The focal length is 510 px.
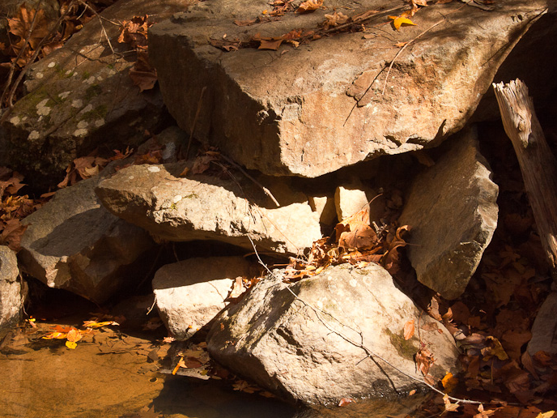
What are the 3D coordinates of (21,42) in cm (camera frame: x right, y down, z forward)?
(-283, -183, 554)

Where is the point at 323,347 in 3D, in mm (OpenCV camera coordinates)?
(266, 819, 3028)

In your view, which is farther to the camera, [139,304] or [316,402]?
[139,304]

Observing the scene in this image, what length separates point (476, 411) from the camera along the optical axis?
9.25 ft

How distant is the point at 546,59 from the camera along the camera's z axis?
3.71 m

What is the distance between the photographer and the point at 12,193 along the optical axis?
4706 mm

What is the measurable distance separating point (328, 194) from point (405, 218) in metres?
0.60

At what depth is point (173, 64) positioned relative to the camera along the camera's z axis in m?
4.11

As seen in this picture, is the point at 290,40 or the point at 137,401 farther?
the point at 290,40

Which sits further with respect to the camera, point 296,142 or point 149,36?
point 149,36

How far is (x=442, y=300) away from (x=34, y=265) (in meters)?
3.16

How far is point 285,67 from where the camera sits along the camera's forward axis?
11.5 feet

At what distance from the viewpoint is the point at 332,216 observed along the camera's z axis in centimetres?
392

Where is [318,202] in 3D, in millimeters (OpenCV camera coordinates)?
(304, -52, 3875)

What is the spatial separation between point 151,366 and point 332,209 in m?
1.74

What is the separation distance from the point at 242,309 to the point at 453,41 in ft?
7.57

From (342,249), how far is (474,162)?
107 cm

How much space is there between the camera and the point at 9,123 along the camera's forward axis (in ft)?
15.6

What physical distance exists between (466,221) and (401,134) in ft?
2.49

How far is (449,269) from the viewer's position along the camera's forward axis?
3109 millimetres

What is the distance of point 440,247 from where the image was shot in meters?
3.21
